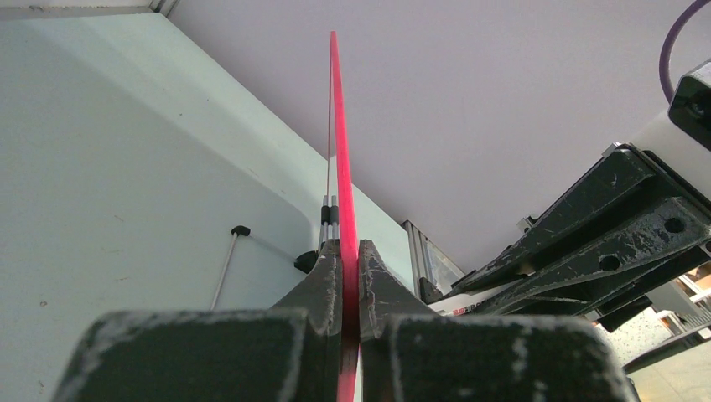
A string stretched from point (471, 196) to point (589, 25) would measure 42 centimeters.
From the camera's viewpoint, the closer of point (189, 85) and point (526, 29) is point (189, 85).
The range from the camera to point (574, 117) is 78 centimeters.
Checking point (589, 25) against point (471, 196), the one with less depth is point (589, 25).
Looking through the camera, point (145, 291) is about 32 centimeters away.
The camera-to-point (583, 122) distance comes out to 79 centimeters.
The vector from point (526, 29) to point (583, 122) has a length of 24 centimeters.
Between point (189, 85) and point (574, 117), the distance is 78 centimeters.
